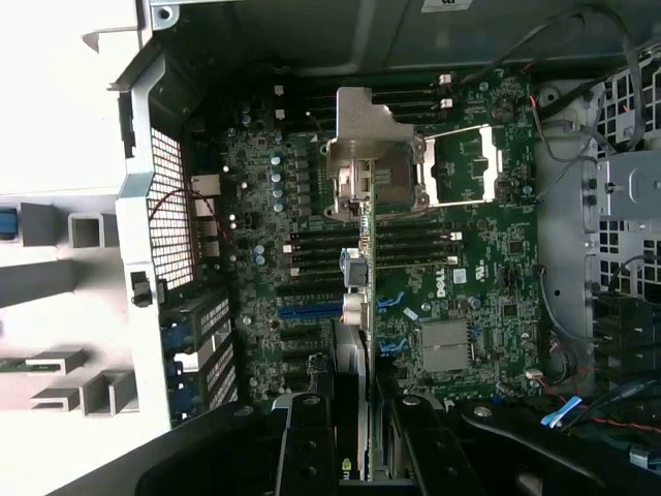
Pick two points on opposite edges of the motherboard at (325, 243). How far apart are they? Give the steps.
Real size ≈ 30.4 cm
Opposite edges: (199, 250), (536, 232)
Apparent size = √((536 − 199)² + (250 − 232)²) = 337 px
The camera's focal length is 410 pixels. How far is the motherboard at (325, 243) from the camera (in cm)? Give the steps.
Distance = focal length × real size / apparent size = 410 × 30.4 / 337 = 37.0 cm
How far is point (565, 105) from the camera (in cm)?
37.9
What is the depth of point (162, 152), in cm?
28.6
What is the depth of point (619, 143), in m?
0.317
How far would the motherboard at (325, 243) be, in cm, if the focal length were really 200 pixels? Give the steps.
Distance = focal length × real size / apparent size = 200 × 30.4 / 337 = 18.0 cm
